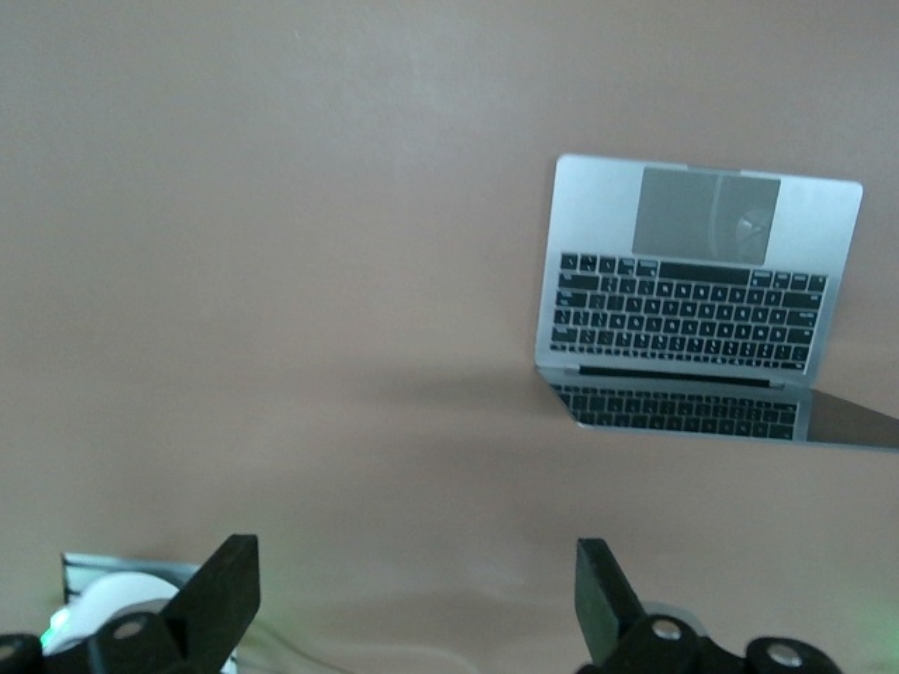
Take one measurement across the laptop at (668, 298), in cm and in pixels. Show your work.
Real span ≈ 30.4 cm
Edges: (543, 285), (832, 315)
Span in pixels = √((832 − 543)² + (315 − 285)²) = 291 px
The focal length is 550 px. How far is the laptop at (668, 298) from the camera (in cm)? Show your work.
Depth = focal length × real span / span in pixels = 550 × 30.4 / 291 = 57.5 cm
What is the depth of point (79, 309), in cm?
55.2
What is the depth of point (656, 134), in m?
0.518
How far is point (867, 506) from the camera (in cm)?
61.7
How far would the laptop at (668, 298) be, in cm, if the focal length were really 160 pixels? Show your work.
Depth = focal length × real span / span in pixels = 160 × 30.4 / 291 = 16.7 cm
